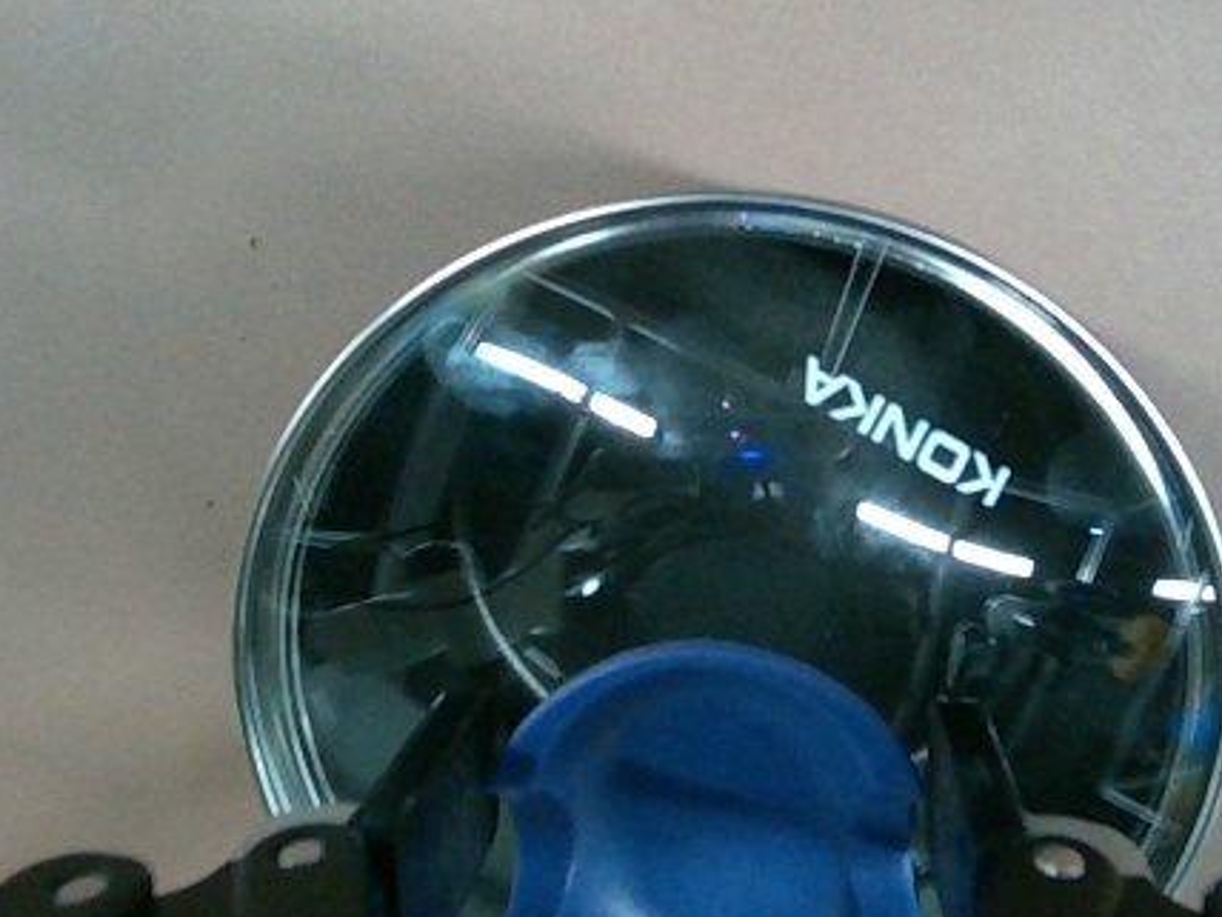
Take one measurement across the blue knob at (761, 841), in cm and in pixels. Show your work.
Real size ≈ 5.3 cm
Opposite edges: (514, 851), (911, 836)
Size in pixels = √((911 − 514)² + (851 − 836)²) = 397 px
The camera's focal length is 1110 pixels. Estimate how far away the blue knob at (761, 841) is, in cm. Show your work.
Distance from the camera = focal length × real size ÷ size in pixels = 1110 × 5.3 ÷ 397 = 14.8 cm
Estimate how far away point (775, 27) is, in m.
0.248
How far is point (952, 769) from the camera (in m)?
0.137
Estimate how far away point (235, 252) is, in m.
0.263
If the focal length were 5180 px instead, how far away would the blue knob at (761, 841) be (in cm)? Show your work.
Distance from the camera = focal length × real size ÷ size in pixels = 5180 × 5.3 ÷ 397 = 69.2 cm
